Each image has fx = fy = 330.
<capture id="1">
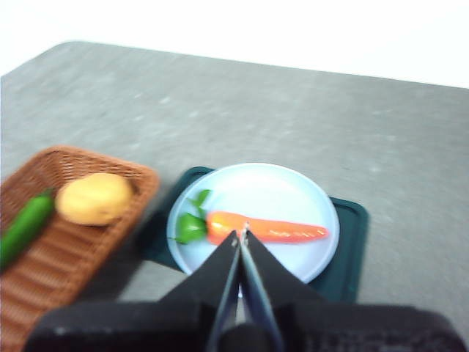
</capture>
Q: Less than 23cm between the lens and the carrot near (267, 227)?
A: No
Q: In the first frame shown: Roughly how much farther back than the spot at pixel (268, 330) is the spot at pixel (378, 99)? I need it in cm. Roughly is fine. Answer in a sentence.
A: The front-to-back separation from the spot at pixel (268, 330) back to the spot at pixel (378, 99) is 54cm.
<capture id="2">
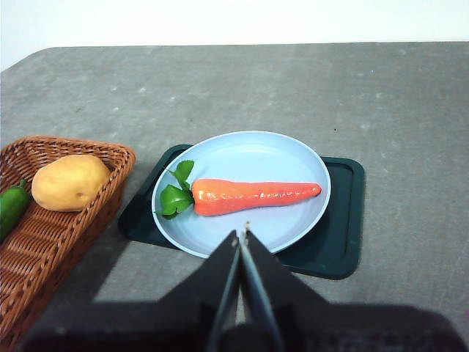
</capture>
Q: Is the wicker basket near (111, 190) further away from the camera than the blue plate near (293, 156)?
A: No
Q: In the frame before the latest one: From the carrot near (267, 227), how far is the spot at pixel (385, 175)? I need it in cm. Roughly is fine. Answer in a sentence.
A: The carrot near (267, 227) and the spot at pixel (385, 175) are 21cm apart.
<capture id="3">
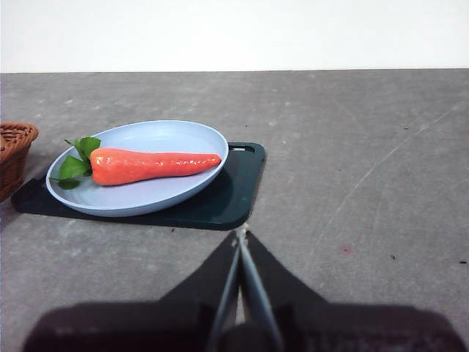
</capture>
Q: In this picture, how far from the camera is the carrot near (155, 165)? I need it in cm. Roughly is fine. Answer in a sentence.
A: In camera coordinates, the carrot near (155, 165) has a depth of 36cm.
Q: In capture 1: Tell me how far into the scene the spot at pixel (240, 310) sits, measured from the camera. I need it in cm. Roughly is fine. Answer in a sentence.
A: The picture puts the spot at pixel (240, 310) at a depth of 28cm.
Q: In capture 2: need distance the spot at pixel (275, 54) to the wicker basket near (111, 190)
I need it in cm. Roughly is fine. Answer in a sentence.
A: From the spot at pixel (275, 54) to the wicker basket near (111, 190) it is 47cm.
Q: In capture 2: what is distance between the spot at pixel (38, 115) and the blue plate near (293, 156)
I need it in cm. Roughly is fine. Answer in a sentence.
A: The 3D distance between the spot at pixel (38, 115) and the blue plate near (293, 156) comes to 50cm.
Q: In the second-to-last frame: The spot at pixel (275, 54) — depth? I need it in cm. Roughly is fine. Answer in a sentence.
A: The spot at pixel (275, 54) has a depth from the camera of 68cm.
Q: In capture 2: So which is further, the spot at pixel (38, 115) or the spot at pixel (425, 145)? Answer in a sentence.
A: Comparing how far the spot at pixel (38, 115) and the spot at pixel (425, 145) are from the camera, the farther is the spot at pixel (38, 115).
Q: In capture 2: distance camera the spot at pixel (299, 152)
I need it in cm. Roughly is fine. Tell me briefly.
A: The depth of the spot at pixel (299, 152) is 40cm.
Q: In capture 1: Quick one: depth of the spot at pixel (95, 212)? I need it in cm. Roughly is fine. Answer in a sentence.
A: Along the camera's viewing axis, the spot at pixel (95, 212) is 39cm out.
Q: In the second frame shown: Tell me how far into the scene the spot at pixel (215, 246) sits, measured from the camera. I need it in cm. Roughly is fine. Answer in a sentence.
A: Along the camera's viewing axis, the spot at pixel (215, 246) is 34cm out.
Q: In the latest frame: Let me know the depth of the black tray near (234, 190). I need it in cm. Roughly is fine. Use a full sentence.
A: The distance between the camera and the black tray near (234, 190) comes out to 36cm.
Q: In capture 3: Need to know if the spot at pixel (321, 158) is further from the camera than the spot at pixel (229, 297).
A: Yes
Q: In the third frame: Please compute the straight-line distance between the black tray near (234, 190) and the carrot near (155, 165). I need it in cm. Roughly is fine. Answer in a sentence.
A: The real-world distance between the black tray near (234, 190) and the carrot near (155, 165) is approximately 9cm.
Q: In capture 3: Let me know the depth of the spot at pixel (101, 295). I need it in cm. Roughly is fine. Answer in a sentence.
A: In camera coordinates, the spot at pixel (101, 295) has a depth of 26cm.
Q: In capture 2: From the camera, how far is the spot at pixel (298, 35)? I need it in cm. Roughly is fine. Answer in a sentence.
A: The spot at pixel (298, 35) lies at roughly 69cm from the camera.
